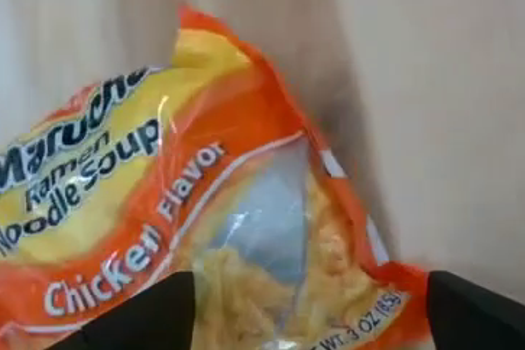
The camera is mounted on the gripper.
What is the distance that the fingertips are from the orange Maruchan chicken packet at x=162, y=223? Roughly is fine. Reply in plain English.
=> The gap between the jaw tips and the orange Maruchan chicken packet at x=162, y=223 is about 4 cm.
